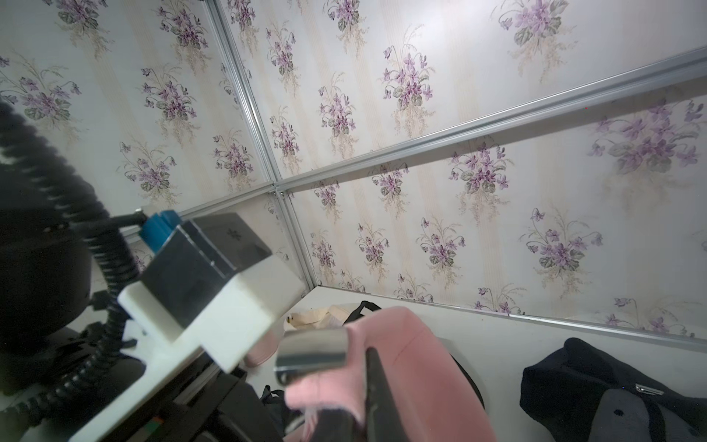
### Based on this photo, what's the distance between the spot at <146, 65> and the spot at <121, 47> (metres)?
0.050 m

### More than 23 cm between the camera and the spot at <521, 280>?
Yes

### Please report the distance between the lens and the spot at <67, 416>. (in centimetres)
10.3 cm

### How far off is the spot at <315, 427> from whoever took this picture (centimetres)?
6.2 cm

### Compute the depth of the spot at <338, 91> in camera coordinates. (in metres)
0.640 m

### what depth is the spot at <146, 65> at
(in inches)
25.0 in

